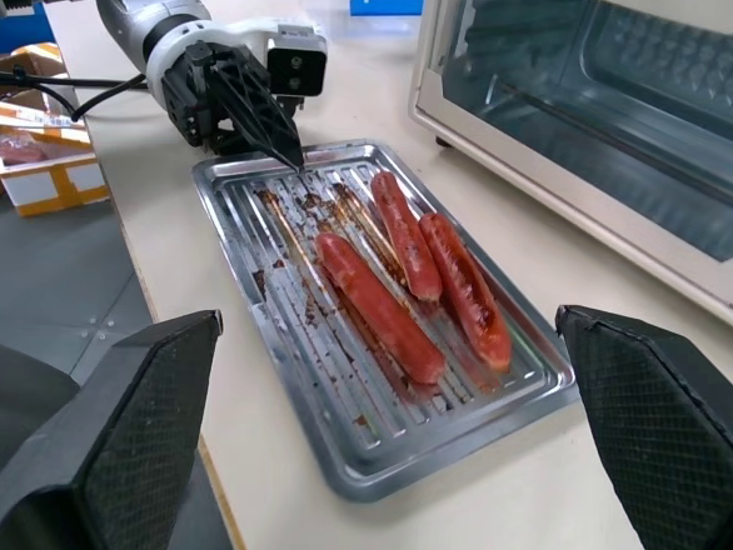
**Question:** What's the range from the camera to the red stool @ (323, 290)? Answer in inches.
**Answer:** Red stool not found

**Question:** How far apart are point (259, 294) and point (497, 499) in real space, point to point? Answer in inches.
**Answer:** 6.1

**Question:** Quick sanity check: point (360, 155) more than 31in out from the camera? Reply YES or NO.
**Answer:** NO

